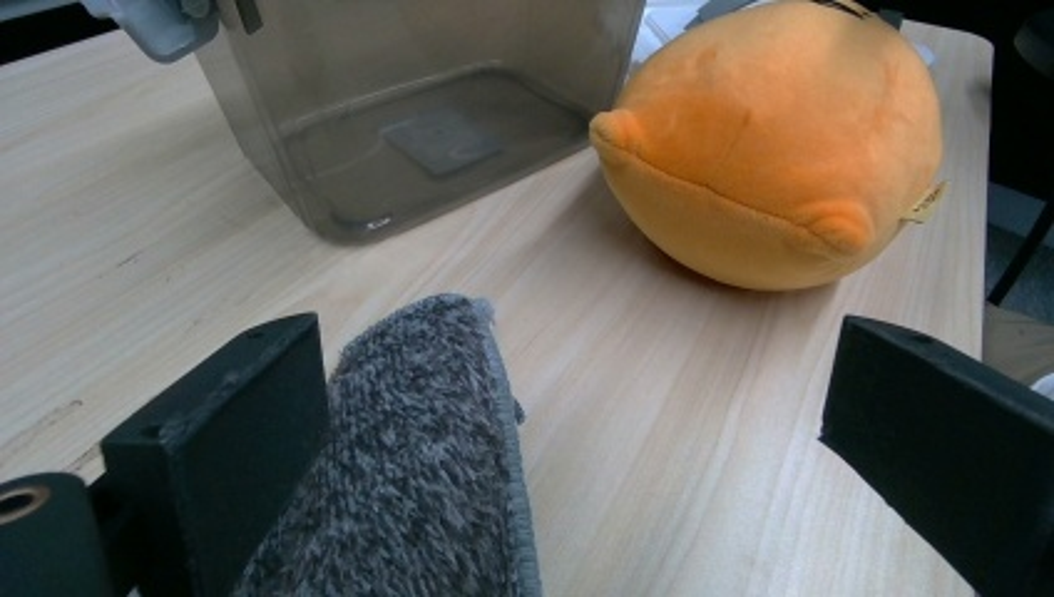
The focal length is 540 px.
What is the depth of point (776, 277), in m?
0.21
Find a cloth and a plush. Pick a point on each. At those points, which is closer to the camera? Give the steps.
Cloth: at (408, 473), depth ~ 12.5 cm
Plush: at (771, 138), depth ~ 18.5 cm
Compare the depths: 12.5 < 18.5
Closer to the camera: cloth
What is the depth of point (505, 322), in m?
0.23
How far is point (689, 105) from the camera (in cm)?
19.7
